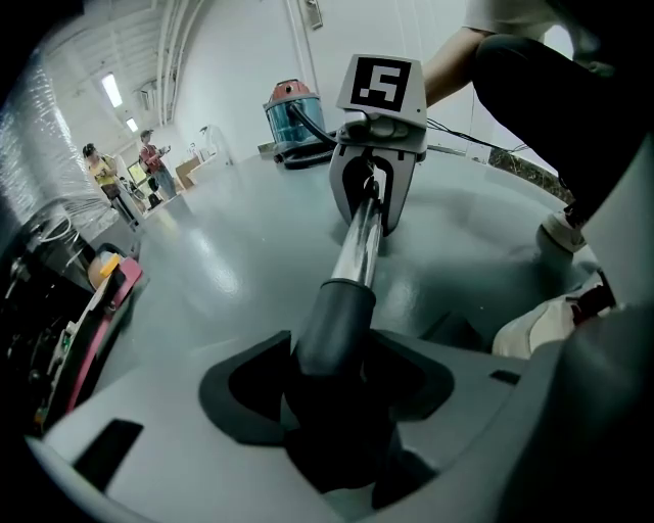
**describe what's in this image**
A wide-angle view from a gripper shows a shiny metal tube with a black end, a grey clamp with a black and white marker on it, a vacuum by the wall, someone crouching on the right and two people standing in the background of a white-walled room.

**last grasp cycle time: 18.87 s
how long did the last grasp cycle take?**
The last grasp cycle took 18.87 s.

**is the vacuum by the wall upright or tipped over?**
Standing upright

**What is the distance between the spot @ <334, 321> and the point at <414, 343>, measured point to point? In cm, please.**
Roughly 4.3 cm

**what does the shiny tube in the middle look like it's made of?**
It looks like polished metal, probably chrome or steel.

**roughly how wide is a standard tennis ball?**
About 6.7 cm across

